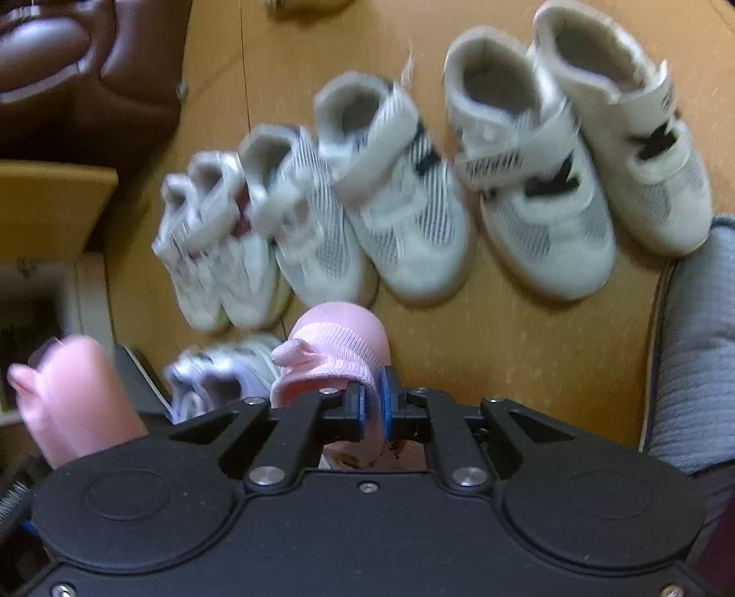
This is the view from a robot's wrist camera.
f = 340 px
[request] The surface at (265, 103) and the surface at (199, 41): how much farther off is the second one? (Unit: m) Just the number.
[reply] 0.071
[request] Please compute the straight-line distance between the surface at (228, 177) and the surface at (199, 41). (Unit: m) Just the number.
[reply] 0.383
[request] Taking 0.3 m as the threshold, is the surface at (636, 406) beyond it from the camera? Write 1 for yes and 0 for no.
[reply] 0
